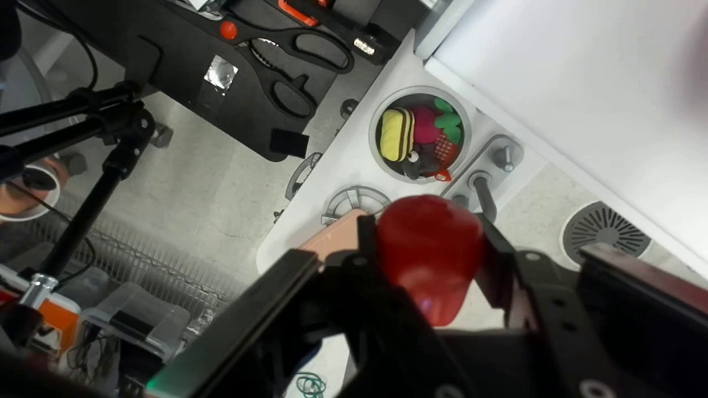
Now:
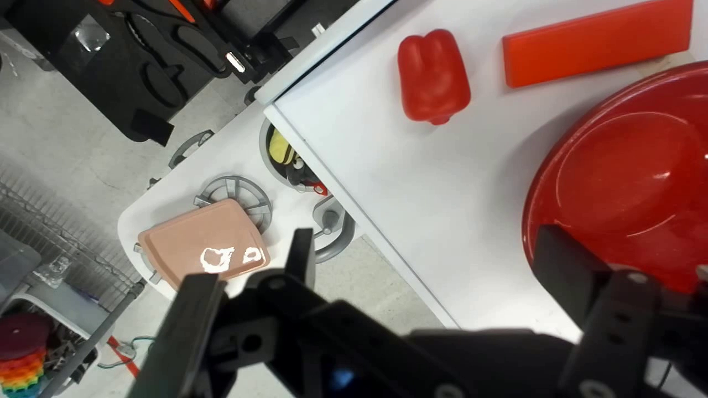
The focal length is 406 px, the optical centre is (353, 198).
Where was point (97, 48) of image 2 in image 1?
[229, 83]
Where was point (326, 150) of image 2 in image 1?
[501, 89]
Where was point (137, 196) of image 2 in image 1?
[260, 237]
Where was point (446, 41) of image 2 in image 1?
out of view
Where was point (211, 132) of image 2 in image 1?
[319, 153]
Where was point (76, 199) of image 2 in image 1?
[206, 255]
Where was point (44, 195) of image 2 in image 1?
[179, 258]
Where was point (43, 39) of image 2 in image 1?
[183, 92]
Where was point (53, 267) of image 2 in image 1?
[202, 320]
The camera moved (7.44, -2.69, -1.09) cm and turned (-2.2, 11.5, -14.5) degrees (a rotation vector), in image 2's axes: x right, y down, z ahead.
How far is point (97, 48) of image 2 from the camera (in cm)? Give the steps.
Same point in image 1: (229, 83)
Lens distortion: small
Corrected for the turn = (229, 83) rotated by (2.2, -11.5, 14.5) degrees = (171, 15)
Disparity in x = 171 − 97 = 74 px
Pixels from centre = 171 − 353 = -182 px
Depth = (focal length × move right − pixels from centre × move ahead) / disparity = (406 × 7.44 − (-182) × (-1.09)) / 74 = (3020.64 − 198.38) / 74 = 2822.26 / 74 = 38.1 cm
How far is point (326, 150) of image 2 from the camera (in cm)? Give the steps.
Same point in image 1: (501, 89)
Lens distortion: small
Corrected for the turn = (501, 89) rotated by (2.2, -11.5, 14.5) degrees = (439, 108)
Disparity in x = 439 − 326 = 113 px
Pixels from centre = 439 − 353 = 86 px
Depth = (focal length × move right − pixels from centre × move ahead) / disparity = (406 × 7.44 − 86 × (-1.09)) / 113 = (3020.64 − (-93.74)) / 113 = 3114.38 / 113 = 27.6 cm
